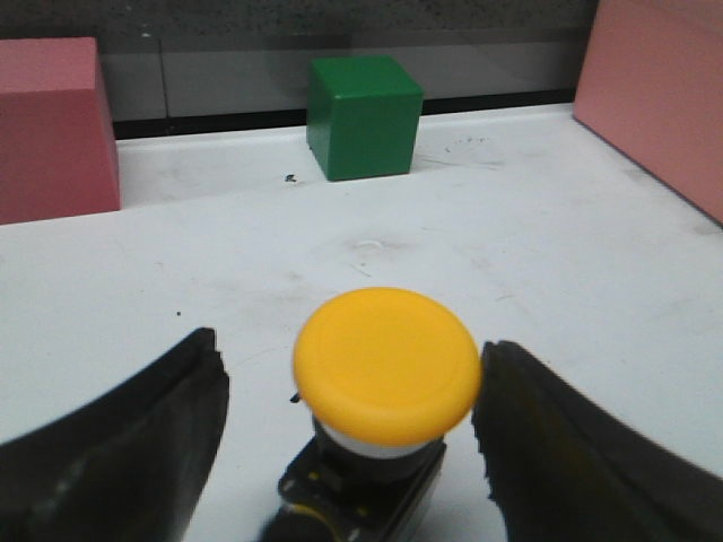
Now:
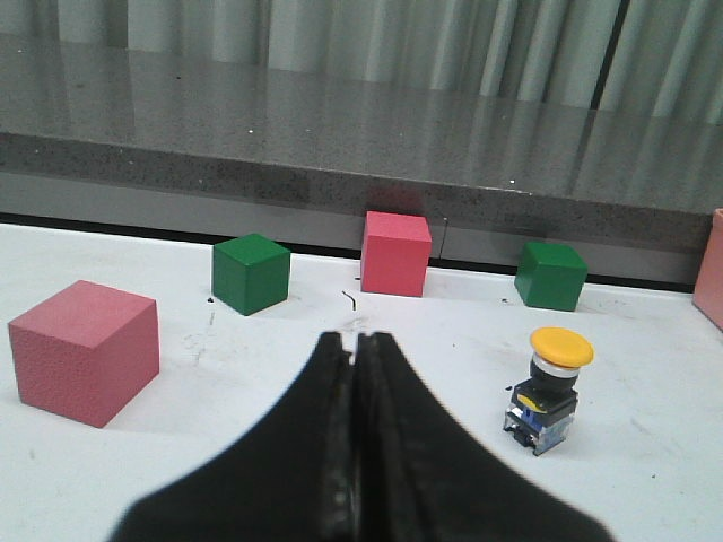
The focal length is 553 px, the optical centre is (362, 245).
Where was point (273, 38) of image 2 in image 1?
out of view
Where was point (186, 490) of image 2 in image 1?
on the gripper
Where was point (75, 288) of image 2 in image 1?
out of view
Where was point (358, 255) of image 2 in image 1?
out of view
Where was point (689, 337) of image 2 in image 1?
[586, 177]
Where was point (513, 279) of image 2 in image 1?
[304, 133]
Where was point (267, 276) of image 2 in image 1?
out of view
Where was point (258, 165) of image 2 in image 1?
out of view
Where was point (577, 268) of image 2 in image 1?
[406, 94]
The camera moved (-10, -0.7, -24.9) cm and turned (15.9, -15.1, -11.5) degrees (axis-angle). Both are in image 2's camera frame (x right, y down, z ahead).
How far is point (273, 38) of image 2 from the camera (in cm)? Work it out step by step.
Match in image 1: out of view, so can't triangulate
Depth ≈ 109.3 cm
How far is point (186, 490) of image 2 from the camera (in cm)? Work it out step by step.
Match in image 1: it moves with the camera, so can't triangulate
Depth ≈ 5.8 cm
